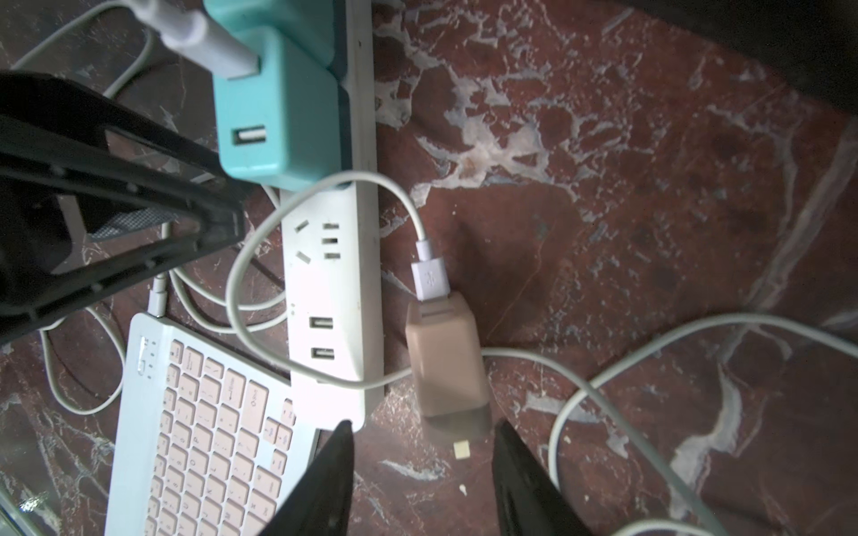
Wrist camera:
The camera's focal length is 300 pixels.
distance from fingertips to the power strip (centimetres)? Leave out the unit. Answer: 8.0
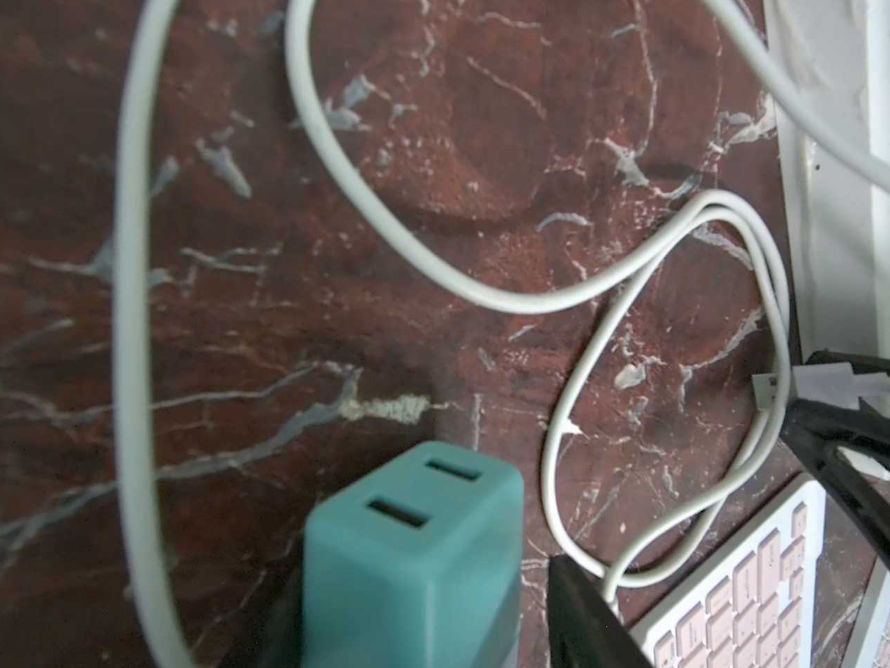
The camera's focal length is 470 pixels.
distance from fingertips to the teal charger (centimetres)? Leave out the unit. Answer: 2.9
